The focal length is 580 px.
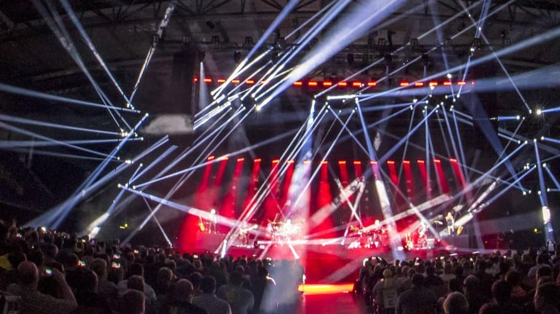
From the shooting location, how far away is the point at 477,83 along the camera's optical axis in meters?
12.7

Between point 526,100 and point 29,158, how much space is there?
1479 centimetres

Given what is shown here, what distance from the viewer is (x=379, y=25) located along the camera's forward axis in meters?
13.2

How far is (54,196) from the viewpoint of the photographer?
59.4 ft

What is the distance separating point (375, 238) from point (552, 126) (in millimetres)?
7040

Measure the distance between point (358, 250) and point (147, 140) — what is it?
6.97 metres

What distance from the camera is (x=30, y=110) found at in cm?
1622

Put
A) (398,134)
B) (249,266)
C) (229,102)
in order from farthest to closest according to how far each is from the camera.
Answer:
(398,134) > (229,102) > (249,266)

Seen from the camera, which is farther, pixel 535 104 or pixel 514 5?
pixel 535 104

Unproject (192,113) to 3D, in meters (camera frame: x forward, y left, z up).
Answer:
(11.80, 1.76, 0.88)

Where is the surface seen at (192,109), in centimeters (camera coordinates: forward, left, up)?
(1182, 175, 96)

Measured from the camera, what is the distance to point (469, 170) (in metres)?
19.0

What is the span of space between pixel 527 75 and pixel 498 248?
6712mm

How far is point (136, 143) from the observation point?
644 inches

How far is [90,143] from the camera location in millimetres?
18241

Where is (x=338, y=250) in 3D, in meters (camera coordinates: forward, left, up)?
(17.48, -1.79, -2.84)

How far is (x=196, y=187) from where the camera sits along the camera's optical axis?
19.5 metres

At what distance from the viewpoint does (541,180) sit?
17.1 metres

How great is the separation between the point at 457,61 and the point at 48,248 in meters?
9.60

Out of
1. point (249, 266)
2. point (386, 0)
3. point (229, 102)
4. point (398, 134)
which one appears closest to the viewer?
point (249, 266)

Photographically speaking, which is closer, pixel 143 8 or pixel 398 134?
pixel 143 8

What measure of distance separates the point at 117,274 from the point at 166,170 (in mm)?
12040
